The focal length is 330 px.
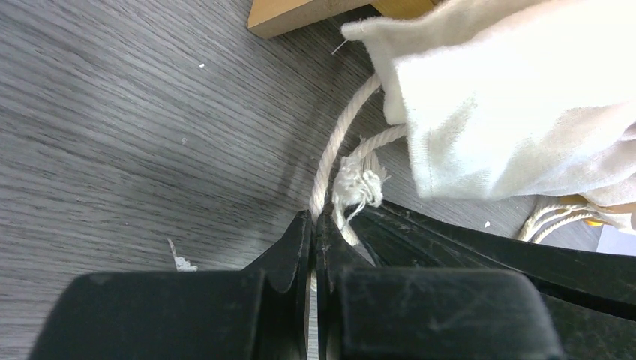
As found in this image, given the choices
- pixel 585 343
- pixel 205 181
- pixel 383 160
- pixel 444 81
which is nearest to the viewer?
pixel 444 81

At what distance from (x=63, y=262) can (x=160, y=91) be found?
0.068 meters

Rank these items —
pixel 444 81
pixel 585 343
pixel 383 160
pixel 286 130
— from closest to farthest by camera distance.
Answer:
pixel 444 81
pixel 585 343
pixel 286 130
pixel 383 160

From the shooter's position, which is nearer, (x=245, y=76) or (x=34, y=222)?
(x=34, y=222)

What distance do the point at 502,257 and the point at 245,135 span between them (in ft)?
0.380

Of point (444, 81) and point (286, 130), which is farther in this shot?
point (286, 130)

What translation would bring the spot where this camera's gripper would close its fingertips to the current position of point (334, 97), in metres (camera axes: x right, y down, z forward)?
(0.011, -0.062, 0.021)

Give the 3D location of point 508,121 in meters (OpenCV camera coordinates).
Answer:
(0.049, -0.016, 0.082)

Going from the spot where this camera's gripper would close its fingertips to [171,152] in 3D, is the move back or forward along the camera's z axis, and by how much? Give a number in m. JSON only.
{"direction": "back", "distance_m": 0.024}

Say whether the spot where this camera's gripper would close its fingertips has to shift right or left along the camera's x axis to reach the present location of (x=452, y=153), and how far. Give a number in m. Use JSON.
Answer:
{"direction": "right", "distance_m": 0.041}

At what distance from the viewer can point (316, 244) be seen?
0.344 ft

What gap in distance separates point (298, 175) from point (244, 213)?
0.033 m

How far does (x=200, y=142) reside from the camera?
0.431 ft

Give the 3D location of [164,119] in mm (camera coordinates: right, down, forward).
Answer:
(-58, -24, 122)

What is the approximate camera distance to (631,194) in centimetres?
19.1

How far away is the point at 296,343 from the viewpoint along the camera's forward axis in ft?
0.210

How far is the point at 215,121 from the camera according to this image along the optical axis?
0.439ft

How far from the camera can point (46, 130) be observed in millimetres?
101

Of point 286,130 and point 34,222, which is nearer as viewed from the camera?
point 34,222

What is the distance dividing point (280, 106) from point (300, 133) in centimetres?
1.7

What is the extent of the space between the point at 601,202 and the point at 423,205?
0.356 ft

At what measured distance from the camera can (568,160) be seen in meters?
0.116

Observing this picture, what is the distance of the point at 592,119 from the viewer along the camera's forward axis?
0.350 ft

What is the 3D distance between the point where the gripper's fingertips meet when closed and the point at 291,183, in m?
0.024

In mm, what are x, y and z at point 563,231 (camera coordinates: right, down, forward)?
(365, 73, 476)

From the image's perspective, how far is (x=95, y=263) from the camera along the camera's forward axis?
11.5 cm

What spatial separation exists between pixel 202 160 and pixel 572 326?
14.2 cm
